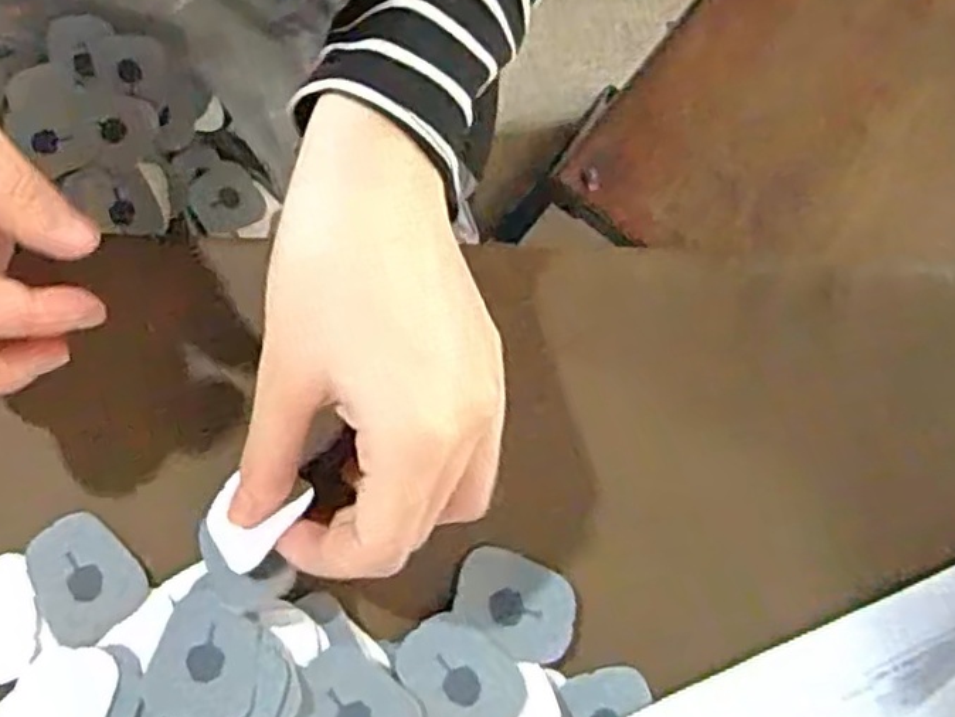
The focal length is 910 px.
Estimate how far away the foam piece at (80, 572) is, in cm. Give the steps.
Edges: (41, 532), (117, 624)
Physical size: about 3.9 cm
Apparent size = sqrt((117 - 41)^2 + (624 - 532)^2) = 119 px
Distance from the camera = focal length * physical size / apparent size = 910 * 3.9 / 119 = 29.8 cm
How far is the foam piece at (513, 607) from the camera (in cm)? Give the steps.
Edges: (456, 576), (574, 635)
Physical size: about 4.3 cm
Apparent size = sqrt((574 - 456)^2 + (635 - 576)^2) = 132 px
Distance from the camera = focal length * physical size / apparent size = 910 * 4.3 / 132 = 29.6 cm
